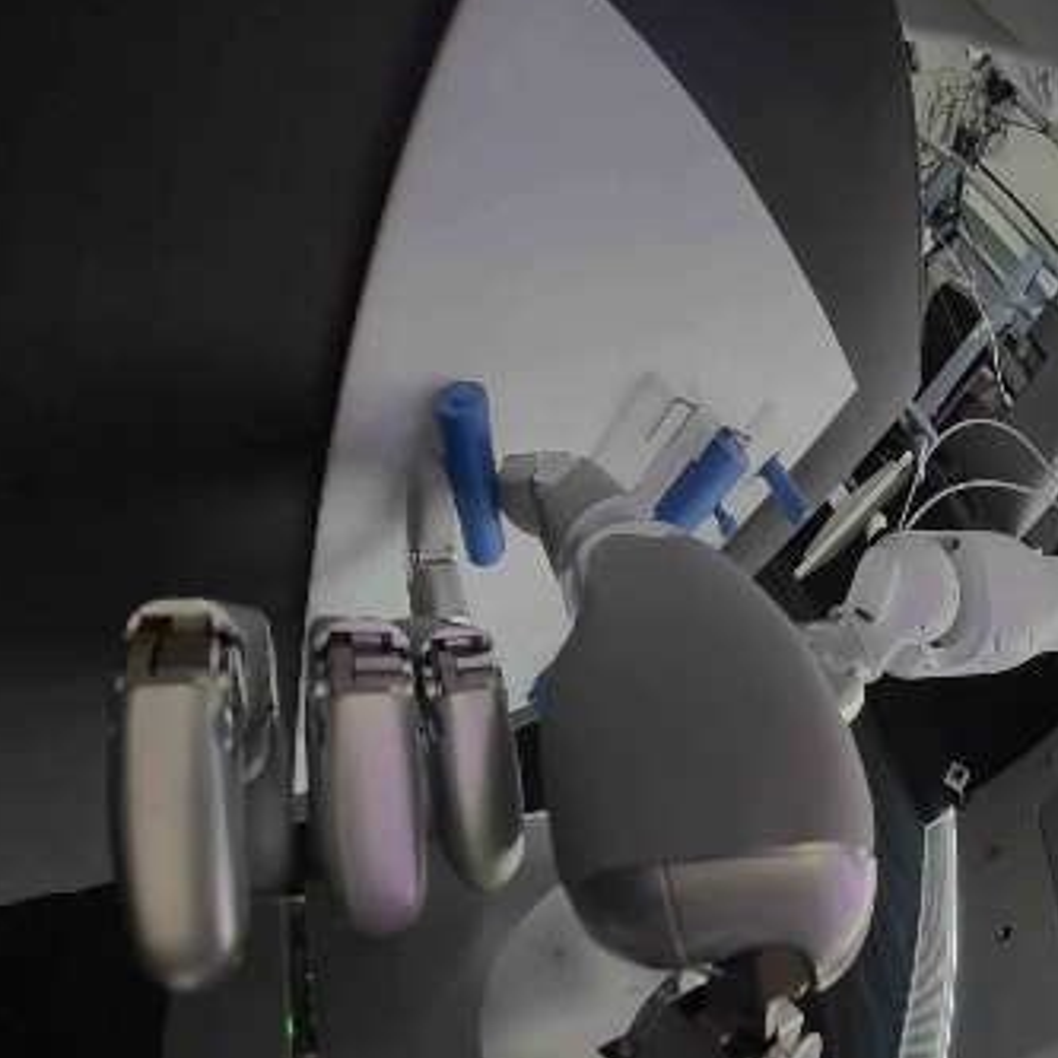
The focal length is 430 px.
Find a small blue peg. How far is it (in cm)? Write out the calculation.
Pixel: (465, 465)
Opposite edges: (459, 382), (480, 565)
Apparent size = √((480 - 459)² + (565 - 382)²) = 184 px
Real size ≈ 5.2 cm
Distance from the camera = focal length × real size / apparent size = 430 × 5.2 / 184 = 12.2 cm
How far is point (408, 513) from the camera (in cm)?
12.4
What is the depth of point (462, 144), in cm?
7.0
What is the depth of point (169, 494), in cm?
8.9
